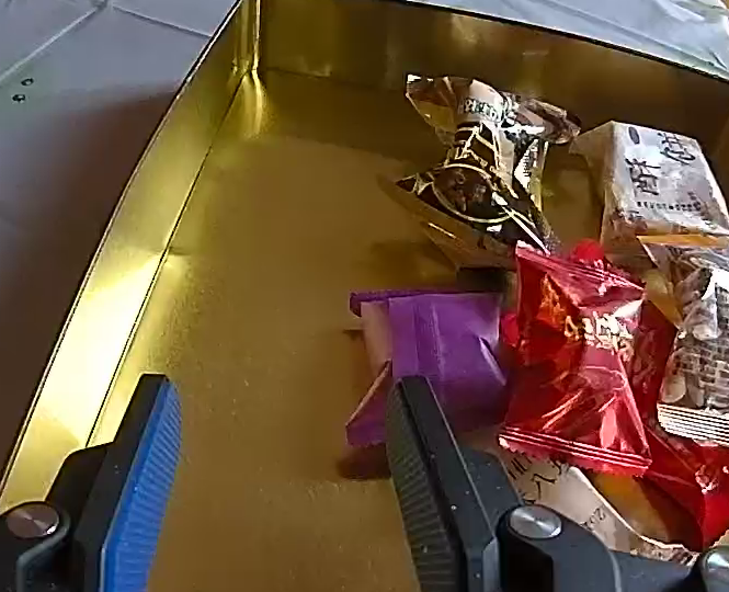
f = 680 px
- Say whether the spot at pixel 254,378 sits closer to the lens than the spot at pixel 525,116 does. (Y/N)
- Y
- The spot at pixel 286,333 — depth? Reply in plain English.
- The depth is 23.8 centimeters.
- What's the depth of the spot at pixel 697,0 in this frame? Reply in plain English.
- 49.3 centimeters.
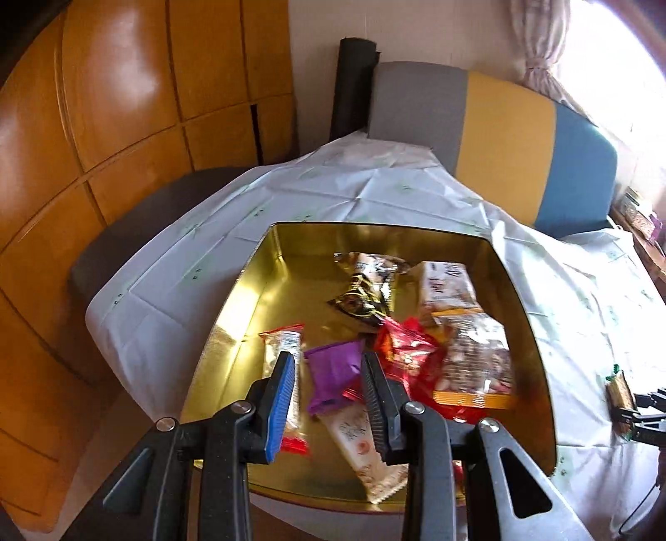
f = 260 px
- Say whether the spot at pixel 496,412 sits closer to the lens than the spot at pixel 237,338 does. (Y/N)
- Y
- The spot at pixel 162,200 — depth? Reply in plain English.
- The depth is 54.0 centimeters.
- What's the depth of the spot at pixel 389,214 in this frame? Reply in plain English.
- 39.6 centimeters.
